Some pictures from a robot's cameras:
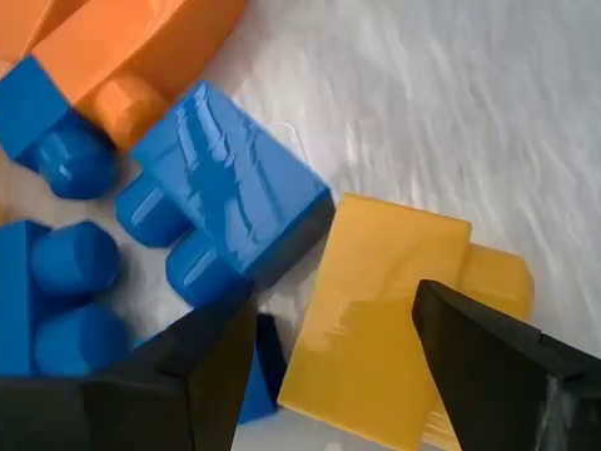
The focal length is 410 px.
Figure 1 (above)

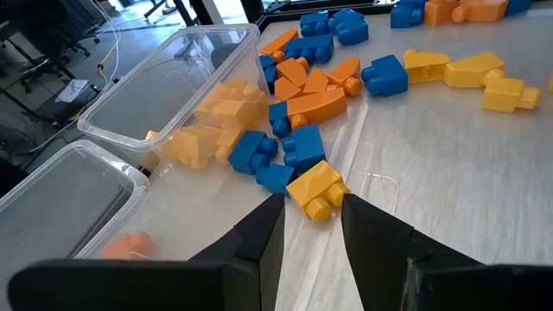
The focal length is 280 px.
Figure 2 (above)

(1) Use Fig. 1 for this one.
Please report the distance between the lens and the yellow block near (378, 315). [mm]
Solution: 101 millimetres
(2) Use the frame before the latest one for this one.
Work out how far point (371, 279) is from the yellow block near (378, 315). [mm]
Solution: 9 millimetres
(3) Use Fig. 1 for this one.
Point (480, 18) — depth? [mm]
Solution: 153 millimetres
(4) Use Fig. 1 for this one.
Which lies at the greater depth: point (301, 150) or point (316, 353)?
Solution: Point (301, 150)
